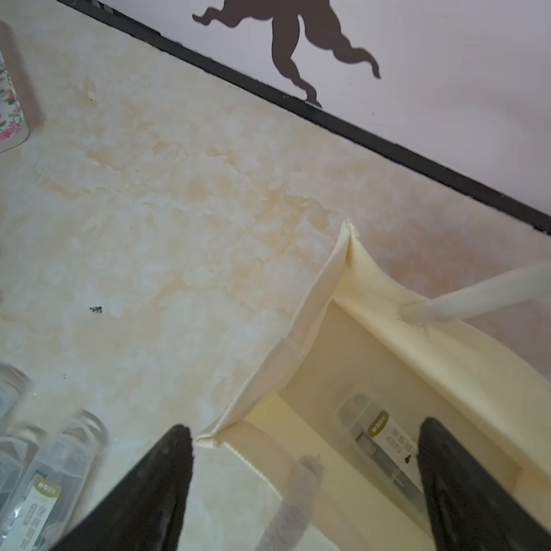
wrist image vertical delta from the gripper axis to the paper label near (26, 529) (cm; count up as positive): -17.8
distance from fingertips to the bag near (375, 362) (cm): 20.5
the paper label near (26, 529) left-right relation to gripper: left
